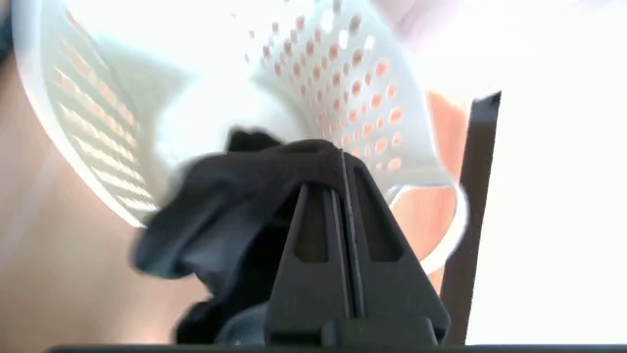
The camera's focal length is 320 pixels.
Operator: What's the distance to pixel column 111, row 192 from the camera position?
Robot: 11.1 inches
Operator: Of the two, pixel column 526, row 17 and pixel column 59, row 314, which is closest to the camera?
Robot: pixel column 59, row 314
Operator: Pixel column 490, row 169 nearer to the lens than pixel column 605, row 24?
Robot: nope
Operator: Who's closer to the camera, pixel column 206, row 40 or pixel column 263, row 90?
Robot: pixel column 206, row 40
